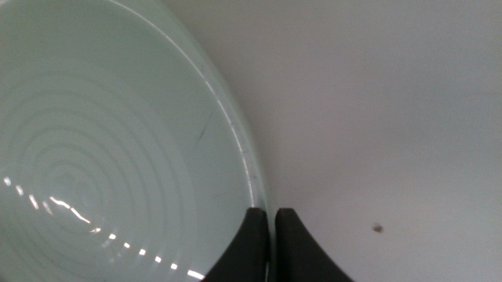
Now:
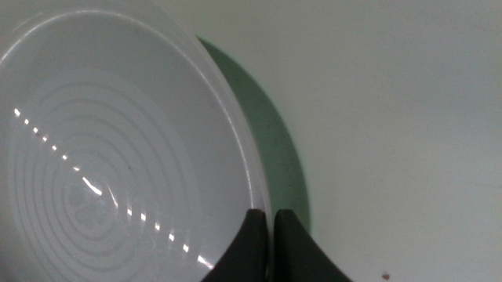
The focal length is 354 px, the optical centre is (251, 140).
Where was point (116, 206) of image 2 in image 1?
[31, 202]
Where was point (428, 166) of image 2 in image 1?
[419, 78]
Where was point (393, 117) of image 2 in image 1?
[365, 20]
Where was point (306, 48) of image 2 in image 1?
out of view
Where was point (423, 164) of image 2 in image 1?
[412, 77]
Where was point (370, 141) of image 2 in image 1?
[339, 59]
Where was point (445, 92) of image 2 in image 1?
out of view
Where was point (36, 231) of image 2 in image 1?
out of view
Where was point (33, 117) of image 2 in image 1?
out of view
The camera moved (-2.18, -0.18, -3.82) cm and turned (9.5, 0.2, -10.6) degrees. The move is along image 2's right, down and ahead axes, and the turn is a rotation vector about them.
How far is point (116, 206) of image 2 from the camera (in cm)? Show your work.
In image 1: (31, 202)
Lens distortion: small
Without the rotation = (31, 202) rotated by (-9.5, -0.2, 10.6) degrees = (8, 221)
Parallax in x = 8 − 116 = -108 px
Pixels from centre = 8 − 251 = -243 px
Depth = (focal length × move right − pixels from centre × move ahead) / parallax = (354 × (-2.18) − (-243) × (-3.82)) / (-108) = (-771.72 − 928.26) / (-108) = -1699.98 / (-108) = 15.7 cm
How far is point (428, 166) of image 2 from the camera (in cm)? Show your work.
In image 1: (419, 78)
Lens distortion: small
Without the rotation = (419, 78) rotated by (-9.5, -0.2, 10.6) degrees = (419, 168)
Parallax in x = 419 − 428 = -9 px, too small to triangulate
Depth by eye ≈ 15.5 cm
